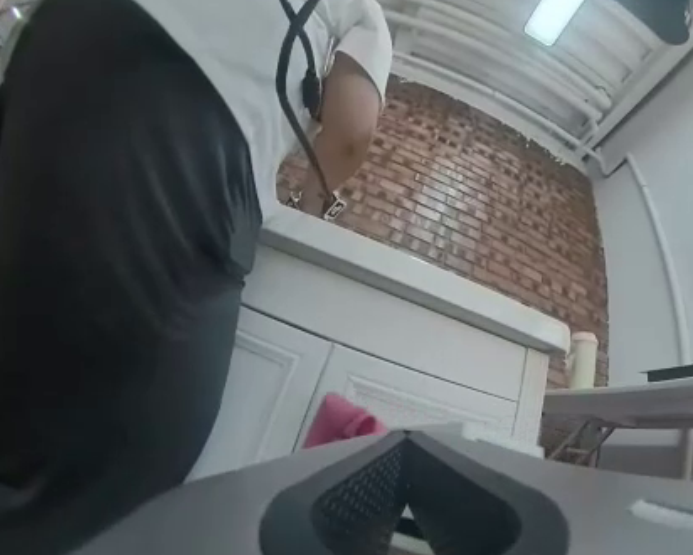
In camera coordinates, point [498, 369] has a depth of 32.1 cm.
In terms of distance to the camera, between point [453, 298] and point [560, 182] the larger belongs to point [560, 182].
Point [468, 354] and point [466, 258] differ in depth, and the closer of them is point [468, 354].
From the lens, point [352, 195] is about 105.2 cm away.
